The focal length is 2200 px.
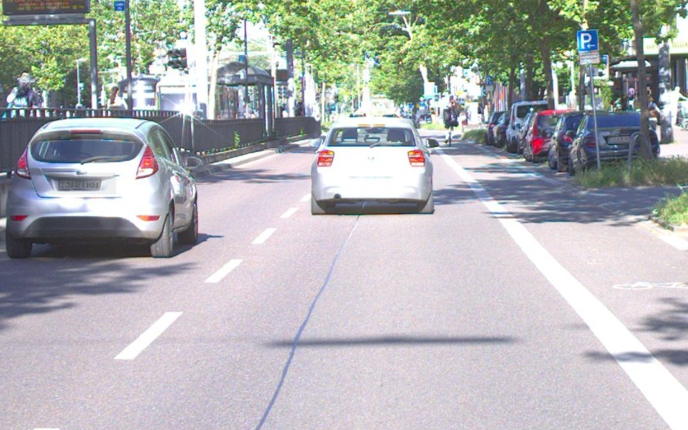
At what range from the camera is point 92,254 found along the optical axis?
2303 cm

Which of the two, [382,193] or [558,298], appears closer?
[558,298]

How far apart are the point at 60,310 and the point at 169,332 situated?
1.81 metres

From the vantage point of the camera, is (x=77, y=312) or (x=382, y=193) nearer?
(x=77, y=312)

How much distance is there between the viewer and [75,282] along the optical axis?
766 inches

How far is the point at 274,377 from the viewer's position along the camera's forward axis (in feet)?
40.5

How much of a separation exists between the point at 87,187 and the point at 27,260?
42.3 inches

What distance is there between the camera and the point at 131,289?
18.5 meters

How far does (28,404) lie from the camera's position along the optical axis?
11.4m

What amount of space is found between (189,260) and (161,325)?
6.65 m

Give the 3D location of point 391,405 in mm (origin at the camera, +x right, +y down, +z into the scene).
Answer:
(242, 952, 11108)

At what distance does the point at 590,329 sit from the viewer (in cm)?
1501

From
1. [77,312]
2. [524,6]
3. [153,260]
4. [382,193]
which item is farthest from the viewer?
[524,6]

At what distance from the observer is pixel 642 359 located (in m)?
13.3

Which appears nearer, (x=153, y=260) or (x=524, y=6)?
(x=153, y=260)

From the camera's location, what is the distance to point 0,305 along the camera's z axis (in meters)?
16.9

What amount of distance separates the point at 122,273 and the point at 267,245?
15.0 feet

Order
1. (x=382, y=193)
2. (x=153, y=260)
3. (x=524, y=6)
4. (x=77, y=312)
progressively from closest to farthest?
(x=77, y=312), (x=153, y=260), (x=382, y=193), (x=524, y=6)

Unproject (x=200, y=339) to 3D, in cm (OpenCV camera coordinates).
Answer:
(-94, 81, 1453)

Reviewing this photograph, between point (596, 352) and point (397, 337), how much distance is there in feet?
4.96

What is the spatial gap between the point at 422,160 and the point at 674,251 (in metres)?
7.77

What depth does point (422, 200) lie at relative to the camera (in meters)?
31.3

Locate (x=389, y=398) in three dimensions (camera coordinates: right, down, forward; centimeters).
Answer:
(24, 95, 1157)
